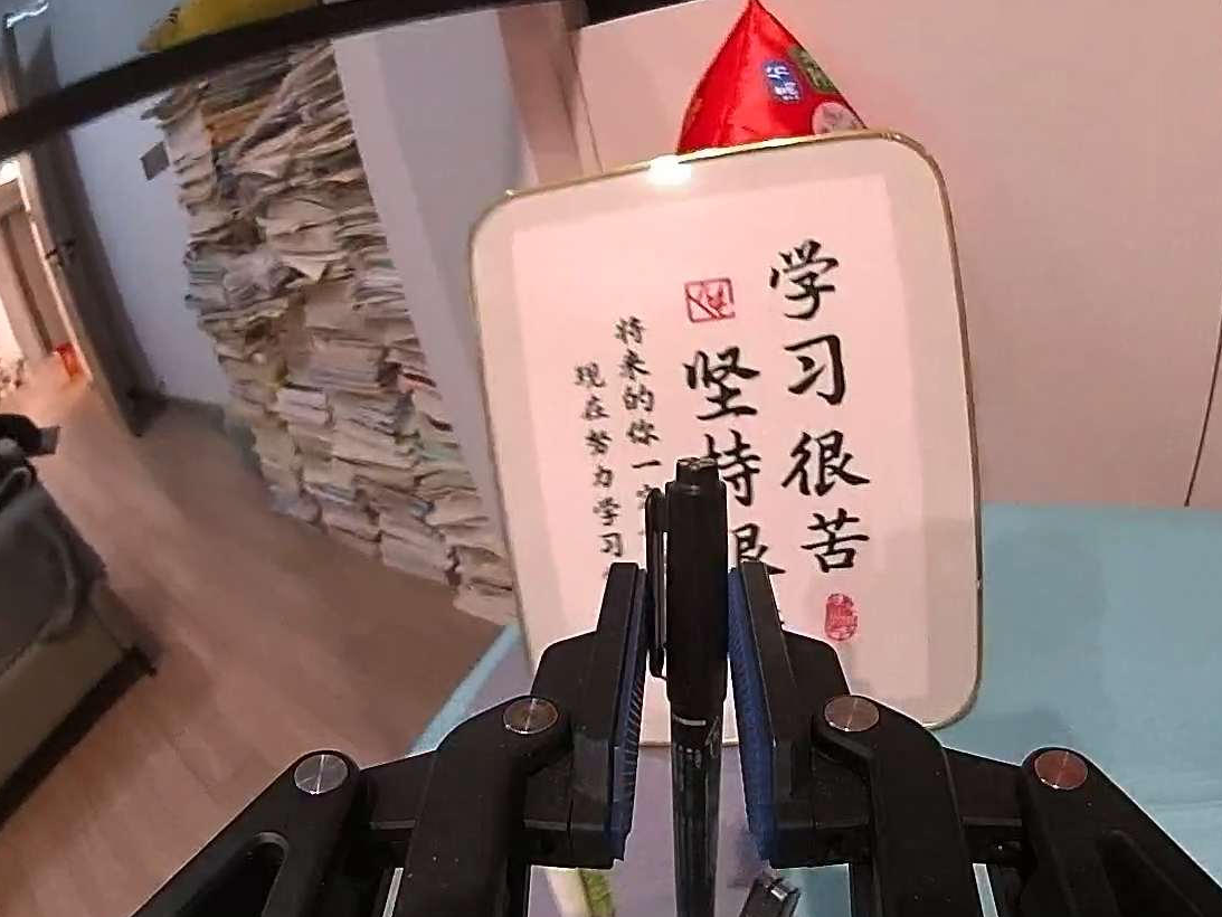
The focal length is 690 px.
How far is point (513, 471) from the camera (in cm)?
27.9
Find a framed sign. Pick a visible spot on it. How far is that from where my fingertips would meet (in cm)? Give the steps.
Where the fingertips would meet: pixel (691, 595), depth ≈ 12.9 cm
Framed sign: pixel (761, 310), depth ≈ 25.4 cm
Forward = object depth - fingertip depth = 25.4 - 12.9 = 12.5 cm
Right of the fingertips ≈ 2.7 cm
Down from the fingertips ≈ -7.2 cm
Distance = √(forward² + right² + down²) = √(12.5² + 2.7² + (-7.2)²) = 14.7 cm
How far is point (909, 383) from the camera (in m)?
0.246
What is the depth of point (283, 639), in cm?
111.9
